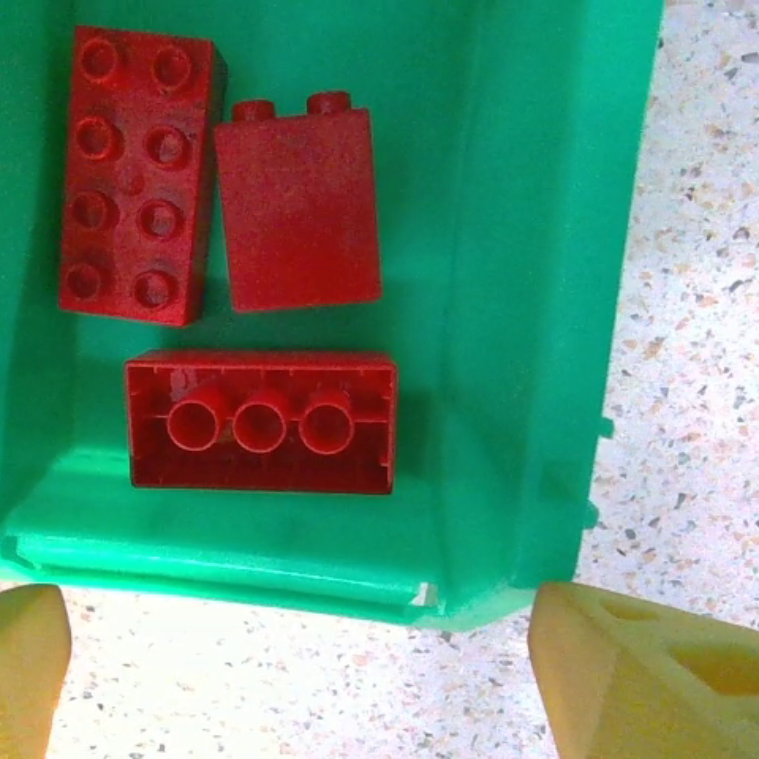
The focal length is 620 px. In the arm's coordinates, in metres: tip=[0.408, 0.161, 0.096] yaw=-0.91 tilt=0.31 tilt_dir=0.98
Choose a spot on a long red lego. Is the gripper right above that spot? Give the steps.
Long red lego: at (228, 419)
Going straight down, the gripper lands at: (318, 500)
Error right in the image: about -0.023 m
Error up in the image: about 0.016 m
Image right, in the arm's axes = (cos(yaw), sin(yaw)) = (cos(-0.91), sin(-0.91)) = (0.614, -0.790)
Image up, in the arm's axes = (-sin(yaw), cos(yaw)) = (0.790, 0.614)
Move = error right * image right + error up * image up = -0.023 * (0.614, -0.790) + 0.016 * (0.790, 0.614) = (-0.001, 0.028) m
New position = tip + move = (0.408, 0.161) + (-0.001, 0.028) = (0.407, 0.189) m
Length of the move = sqrt((-0.001)^2 + 0.028^2) = 0.028 m
Lined up (within 0.02 m)? 0.028 >= 0.02, so no
